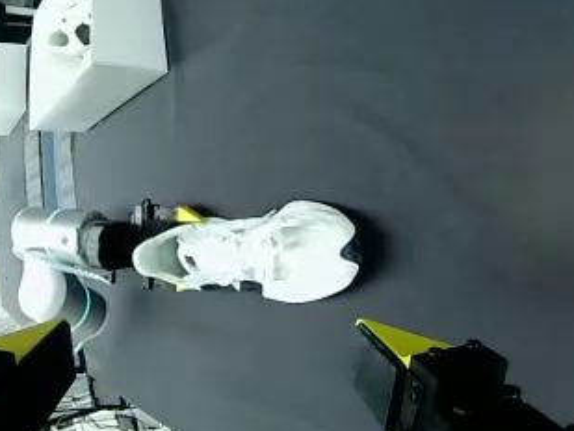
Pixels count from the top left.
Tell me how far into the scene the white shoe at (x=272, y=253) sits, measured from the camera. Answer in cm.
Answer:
About 37.0 cm
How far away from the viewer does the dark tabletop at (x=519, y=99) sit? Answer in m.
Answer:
About 0.284 m
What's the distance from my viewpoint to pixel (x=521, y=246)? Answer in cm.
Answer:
About 29.8 cm
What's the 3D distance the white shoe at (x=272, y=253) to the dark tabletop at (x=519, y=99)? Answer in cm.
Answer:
About 26.8 cm
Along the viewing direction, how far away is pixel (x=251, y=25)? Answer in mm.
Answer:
About 464 mm
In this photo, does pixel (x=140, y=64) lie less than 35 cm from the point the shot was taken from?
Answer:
No
